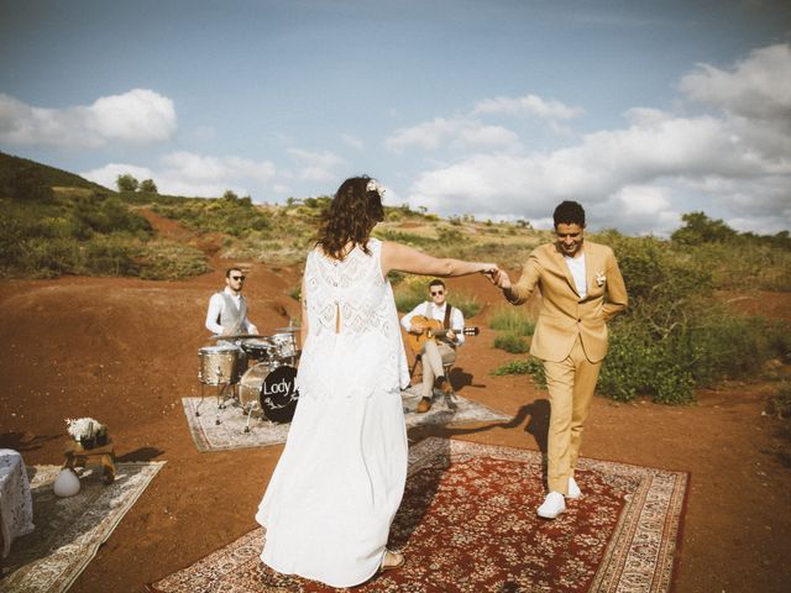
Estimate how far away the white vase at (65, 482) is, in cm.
467.2
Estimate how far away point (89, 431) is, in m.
4.887
